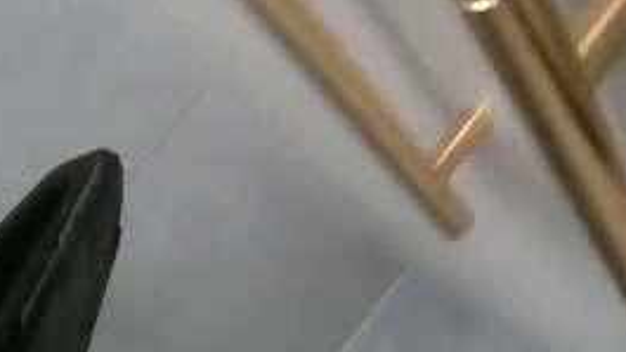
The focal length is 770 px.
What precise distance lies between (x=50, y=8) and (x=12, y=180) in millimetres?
137

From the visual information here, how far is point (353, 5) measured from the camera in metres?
0.255

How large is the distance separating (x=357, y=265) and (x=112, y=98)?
35.9 centimetres

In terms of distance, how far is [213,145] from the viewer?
2.300ft

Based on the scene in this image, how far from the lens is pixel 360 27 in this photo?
26.9 cm

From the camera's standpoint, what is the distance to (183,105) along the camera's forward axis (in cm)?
66.6

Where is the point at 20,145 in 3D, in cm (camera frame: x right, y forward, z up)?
(-22.3, 60.7, 2.3)

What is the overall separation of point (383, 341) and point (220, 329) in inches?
8.10

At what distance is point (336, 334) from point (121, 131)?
0.383m

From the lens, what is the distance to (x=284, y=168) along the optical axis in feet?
2.494

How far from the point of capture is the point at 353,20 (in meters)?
0.266

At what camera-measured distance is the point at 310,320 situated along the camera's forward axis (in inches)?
34.00

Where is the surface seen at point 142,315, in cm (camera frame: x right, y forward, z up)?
(-15.9, 73.6, -13.2)

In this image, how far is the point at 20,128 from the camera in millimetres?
601

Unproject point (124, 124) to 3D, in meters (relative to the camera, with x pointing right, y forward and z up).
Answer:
(-0.154, 0.645, 0.042)

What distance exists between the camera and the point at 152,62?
636 millimetres
